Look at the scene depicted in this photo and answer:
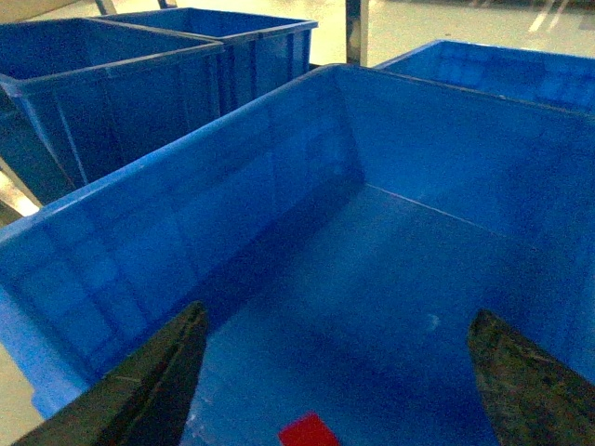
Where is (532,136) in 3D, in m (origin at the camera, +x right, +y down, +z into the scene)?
(0.237, -0.100, 0.383)

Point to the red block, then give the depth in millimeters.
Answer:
(307, 432), 293 millimeters

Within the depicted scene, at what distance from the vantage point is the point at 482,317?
96 mm

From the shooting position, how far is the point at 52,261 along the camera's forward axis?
25.9cm

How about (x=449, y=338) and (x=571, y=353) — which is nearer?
(x=571, y=353)

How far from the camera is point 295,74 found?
93.6cm

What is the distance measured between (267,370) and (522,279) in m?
0.291

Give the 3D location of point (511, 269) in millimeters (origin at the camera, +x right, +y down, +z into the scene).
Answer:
(235, 43, 419)

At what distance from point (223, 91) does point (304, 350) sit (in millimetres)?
586

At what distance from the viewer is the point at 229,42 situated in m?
0.702

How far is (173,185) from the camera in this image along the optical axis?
323mm

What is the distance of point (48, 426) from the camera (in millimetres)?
61

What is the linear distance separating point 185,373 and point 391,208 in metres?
0.453

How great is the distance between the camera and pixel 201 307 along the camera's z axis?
9.4cm

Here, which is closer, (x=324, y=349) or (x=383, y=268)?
(x=324, y=349)

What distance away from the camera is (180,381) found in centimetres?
8.3

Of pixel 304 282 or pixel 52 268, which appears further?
pixel 304 282

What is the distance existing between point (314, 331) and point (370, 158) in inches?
10.33
